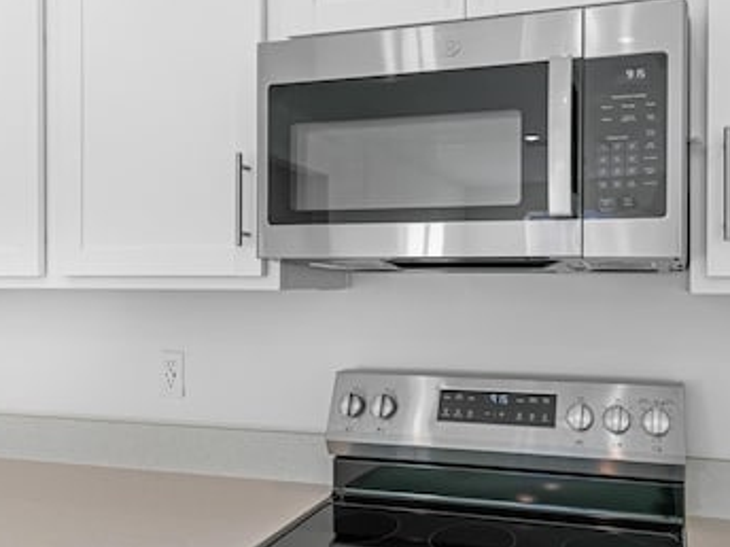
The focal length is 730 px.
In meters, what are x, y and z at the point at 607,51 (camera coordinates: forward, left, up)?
(1.08, -0.37, 0.34)

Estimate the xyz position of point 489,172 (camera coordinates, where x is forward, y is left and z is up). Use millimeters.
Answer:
(1170, -203, 163)

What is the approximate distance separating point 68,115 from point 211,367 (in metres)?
0.63

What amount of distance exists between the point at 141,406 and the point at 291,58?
1012 millimetres

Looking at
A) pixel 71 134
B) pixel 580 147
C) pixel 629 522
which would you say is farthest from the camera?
pixel 71 134

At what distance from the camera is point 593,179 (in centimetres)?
109

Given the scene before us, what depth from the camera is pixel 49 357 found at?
2.03 metres

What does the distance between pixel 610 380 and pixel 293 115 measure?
30.6 inches

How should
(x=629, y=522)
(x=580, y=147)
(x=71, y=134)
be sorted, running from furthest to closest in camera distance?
(x=71, y=134)
(x=629, y=522)
(x=580, y=147)

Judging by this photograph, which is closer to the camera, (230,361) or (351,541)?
(351,541)

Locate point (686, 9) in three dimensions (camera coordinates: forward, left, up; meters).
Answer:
(1.05, -0.49, 0.40)

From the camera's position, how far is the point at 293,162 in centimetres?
133

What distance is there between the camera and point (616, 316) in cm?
141

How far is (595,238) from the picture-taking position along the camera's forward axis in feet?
3.55

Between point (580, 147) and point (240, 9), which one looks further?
point (240, 9)

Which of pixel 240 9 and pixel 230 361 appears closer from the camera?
pixel 240 9

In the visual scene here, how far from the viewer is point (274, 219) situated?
1.33 meters

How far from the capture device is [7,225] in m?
1.64

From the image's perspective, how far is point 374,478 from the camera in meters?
1.54

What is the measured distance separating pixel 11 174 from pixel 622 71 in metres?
1.24

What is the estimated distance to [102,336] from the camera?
195cm

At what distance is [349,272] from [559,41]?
725 mm

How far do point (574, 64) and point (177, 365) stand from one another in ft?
3.96
